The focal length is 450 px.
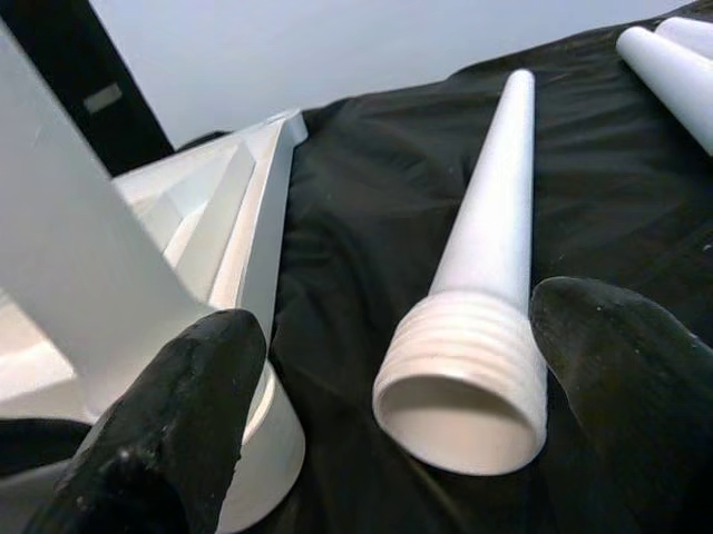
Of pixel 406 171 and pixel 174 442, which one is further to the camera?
pixel 406 171

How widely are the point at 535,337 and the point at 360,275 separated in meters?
0.158

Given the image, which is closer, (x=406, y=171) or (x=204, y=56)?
(x=406, y=171)

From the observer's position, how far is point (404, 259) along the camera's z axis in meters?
0.256

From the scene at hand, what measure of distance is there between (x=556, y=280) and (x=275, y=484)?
0.370ft

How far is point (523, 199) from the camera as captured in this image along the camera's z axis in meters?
0.203

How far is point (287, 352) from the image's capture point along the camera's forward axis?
213 mm

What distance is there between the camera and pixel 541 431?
4.67 inches

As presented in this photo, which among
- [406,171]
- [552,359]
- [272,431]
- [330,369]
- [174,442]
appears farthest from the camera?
[406,171]

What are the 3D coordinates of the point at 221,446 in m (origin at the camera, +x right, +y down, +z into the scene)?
(-0.022, 0.030, 0.074)

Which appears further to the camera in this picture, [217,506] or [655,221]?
[655,221]

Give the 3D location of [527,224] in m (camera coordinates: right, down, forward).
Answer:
(0.073, -0.017, 0.193)

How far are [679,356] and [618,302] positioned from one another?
0.014 meters

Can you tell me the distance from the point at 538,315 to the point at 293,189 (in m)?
0.321

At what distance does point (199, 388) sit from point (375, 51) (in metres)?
0.587

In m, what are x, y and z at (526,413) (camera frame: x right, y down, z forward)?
(0.044, 0.039, 0.117)

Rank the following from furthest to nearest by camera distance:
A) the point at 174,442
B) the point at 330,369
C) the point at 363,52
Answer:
the point at 363,52 → the point at 330,369 → the point at 174,442

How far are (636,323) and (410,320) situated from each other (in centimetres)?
8.2

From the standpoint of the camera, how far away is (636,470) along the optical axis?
0.225 feet

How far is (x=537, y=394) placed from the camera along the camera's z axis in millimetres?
121

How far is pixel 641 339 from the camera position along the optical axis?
0.224ft

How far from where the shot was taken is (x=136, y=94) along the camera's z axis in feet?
2.230

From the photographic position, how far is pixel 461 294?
0.148 metres
